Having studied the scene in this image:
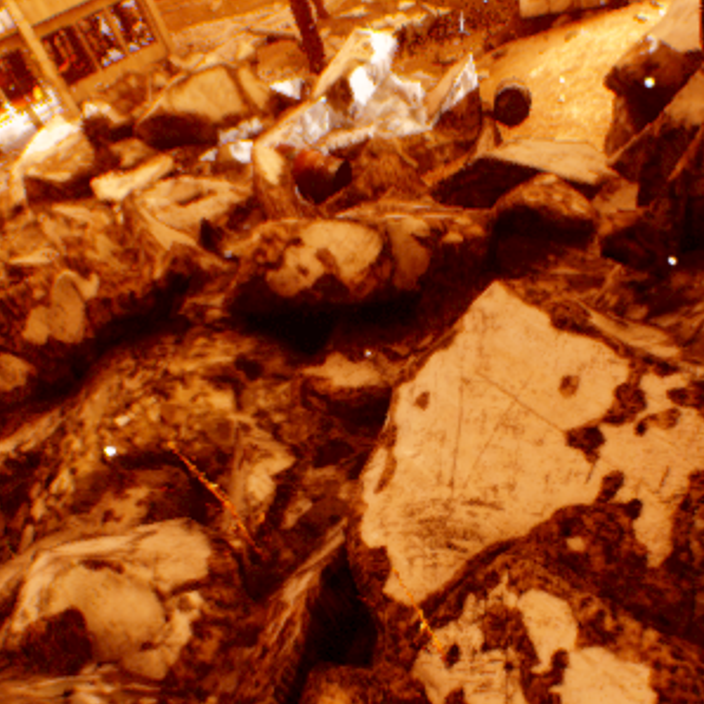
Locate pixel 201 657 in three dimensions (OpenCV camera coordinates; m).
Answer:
(-0.72, 1.49, 3.58)

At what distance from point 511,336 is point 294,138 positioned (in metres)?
7.91

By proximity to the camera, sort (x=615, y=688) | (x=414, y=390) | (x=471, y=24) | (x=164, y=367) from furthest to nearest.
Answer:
(x=471, y=24) → (x=164, y=367) → (x=414, y=390) → (x=615, y=688)

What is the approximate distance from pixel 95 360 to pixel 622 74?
643 centimetres

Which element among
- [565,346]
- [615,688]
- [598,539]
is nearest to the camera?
[615,688]

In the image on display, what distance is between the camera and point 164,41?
101ft

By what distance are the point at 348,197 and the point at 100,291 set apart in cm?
402

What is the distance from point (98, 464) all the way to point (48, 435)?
0.51 meters

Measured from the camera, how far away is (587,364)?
140 inches

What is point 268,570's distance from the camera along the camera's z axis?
420cm

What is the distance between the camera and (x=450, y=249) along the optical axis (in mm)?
5529

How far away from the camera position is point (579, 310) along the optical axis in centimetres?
384

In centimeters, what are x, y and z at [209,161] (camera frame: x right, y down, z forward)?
(-206, -274, 1232)

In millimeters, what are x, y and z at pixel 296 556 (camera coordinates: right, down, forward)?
(-305, 1167, 4204)

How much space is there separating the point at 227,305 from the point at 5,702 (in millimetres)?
3345

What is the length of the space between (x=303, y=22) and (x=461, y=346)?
18.4 meters

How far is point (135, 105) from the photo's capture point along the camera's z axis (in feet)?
54.7

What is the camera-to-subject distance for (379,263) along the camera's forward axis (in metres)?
5.30

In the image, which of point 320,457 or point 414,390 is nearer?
point 414,390

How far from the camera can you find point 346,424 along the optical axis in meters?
5.07

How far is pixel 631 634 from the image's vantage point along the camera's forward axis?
252 cm

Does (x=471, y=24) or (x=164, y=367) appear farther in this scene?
(x=471, y=24)

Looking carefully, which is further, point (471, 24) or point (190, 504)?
point (471, 24)
